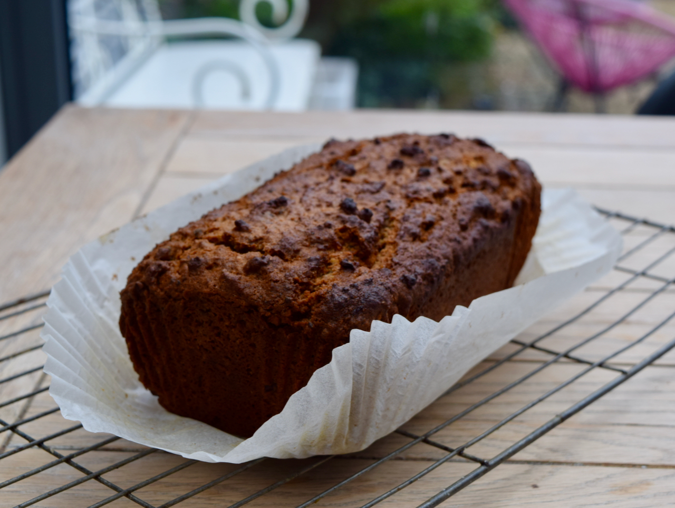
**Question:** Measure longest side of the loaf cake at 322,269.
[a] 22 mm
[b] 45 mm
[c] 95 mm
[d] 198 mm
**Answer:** d

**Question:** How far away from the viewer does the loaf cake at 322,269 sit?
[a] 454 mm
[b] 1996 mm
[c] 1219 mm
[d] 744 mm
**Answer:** a

